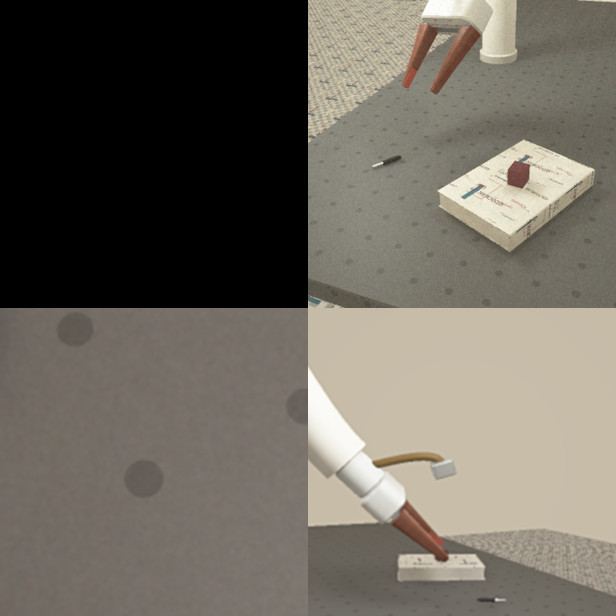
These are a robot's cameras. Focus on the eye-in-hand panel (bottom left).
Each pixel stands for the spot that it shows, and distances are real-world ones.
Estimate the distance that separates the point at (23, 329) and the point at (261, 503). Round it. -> ~7 cm
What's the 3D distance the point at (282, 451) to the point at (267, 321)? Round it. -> ~3 cm
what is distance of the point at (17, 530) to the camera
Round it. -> ~22 cm
